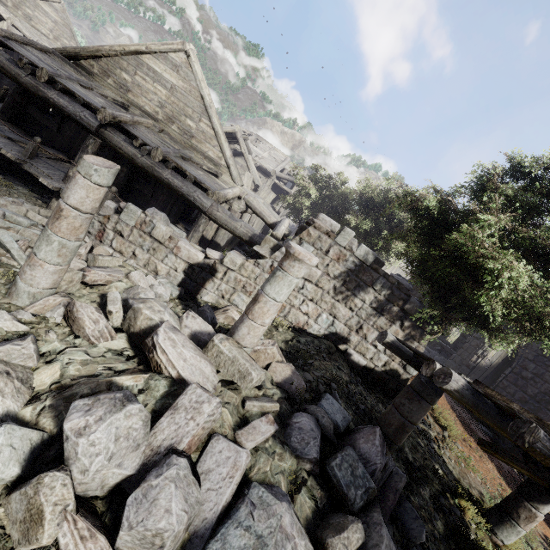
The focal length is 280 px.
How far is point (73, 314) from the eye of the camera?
4500 mm

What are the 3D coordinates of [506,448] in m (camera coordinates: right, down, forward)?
(9.09, 6.80, 10.80)

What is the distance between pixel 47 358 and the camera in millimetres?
3848

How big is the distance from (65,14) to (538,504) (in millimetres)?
37090

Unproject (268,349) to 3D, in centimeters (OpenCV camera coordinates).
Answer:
(-12, 144, 532)

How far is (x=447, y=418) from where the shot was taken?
9.11 meters

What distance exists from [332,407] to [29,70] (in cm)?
1261

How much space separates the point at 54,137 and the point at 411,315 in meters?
14.3

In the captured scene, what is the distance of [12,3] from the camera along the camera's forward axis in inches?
744

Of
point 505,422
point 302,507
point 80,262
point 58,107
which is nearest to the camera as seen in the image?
point 302,507

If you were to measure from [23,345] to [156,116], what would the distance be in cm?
1030

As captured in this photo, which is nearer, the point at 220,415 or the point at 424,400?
the point at 220,415

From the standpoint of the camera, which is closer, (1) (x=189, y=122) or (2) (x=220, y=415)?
(2) (x=220, y=415)

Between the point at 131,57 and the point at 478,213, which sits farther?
the point at 131,57

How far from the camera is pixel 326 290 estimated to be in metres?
7.43

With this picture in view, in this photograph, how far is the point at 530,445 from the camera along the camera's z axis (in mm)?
2791

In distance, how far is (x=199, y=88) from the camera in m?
10.4

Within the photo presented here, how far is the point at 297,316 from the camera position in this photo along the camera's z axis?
757 centimetres

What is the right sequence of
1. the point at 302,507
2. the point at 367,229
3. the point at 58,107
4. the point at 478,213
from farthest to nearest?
the point at 367,229
the point at 58,107
the point at 478,213
the point at 302,507

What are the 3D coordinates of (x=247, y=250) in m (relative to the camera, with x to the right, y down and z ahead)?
(-1.62, -1.46, 16.42)

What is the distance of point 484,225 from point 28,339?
8.76 meters

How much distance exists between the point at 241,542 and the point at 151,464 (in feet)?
3.77

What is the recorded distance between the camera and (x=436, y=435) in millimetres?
8039
